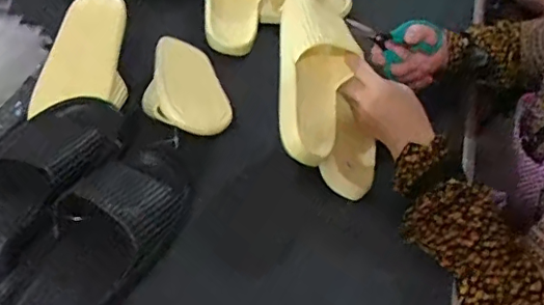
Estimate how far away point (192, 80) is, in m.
0.782
